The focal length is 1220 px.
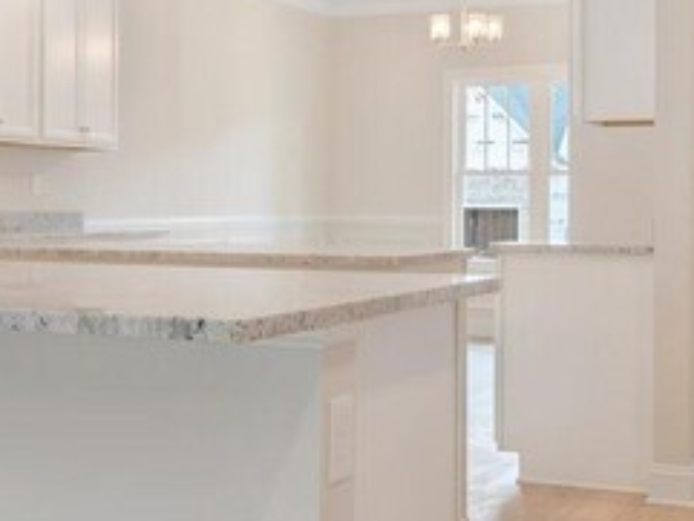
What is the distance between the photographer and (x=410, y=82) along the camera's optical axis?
975cm

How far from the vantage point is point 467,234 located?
9.67 meters

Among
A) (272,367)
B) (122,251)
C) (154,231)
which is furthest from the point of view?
(154,231)

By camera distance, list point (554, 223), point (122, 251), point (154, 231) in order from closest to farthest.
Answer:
point (122, 251), point (154, 231), point (554, 223)

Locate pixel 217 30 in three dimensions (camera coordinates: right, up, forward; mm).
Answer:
(-908, 1610, 8398)

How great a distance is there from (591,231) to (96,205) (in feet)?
9.64

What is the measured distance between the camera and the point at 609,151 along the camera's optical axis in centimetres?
579

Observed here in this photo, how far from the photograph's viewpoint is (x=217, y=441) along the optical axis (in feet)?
6.25

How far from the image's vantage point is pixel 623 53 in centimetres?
470

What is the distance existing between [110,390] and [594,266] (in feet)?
9.98

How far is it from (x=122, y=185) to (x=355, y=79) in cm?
314

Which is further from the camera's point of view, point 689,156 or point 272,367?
point 689,156

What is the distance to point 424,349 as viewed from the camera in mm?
2272

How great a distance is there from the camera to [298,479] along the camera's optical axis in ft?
6.03

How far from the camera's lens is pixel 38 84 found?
600 cm

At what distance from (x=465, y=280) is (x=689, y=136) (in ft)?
8.11

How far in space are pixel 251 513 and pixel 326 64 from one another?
8.33m

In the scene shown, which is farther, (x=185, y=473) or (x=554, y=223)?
(x=554, y=223)

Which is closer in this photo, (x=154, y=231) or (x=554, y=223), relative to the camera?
(x=154, y=231)

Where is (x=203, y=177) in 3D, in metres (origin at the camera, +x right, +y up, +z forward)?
(-0.99, 0.57, 8.25)

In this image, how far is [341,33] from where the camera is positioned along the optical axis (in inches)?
393

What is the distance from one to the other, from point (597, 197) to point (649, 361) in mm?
1329

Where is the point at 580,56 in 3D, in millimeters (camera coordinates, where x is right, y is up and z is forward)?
(900, 796, 4770)
